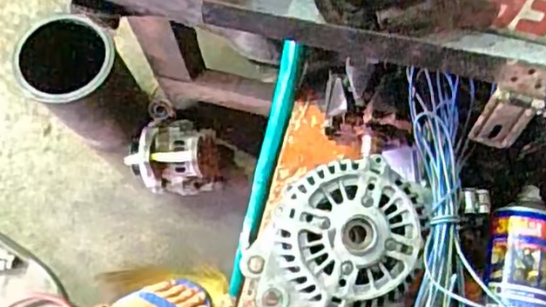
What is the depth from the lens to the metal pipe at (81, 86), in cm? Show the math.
Edges: (30, 29), (145, 126)
Physical size across the view ≈ 26.3 cm
Size in pixels = √((145 − 30)² + (126 − 29)²) = 150 px
Focal length ≈ 610 px
Depth = focal length × physical size / size in pixels = 610 × 26.3 / 150 = 107.0 cm
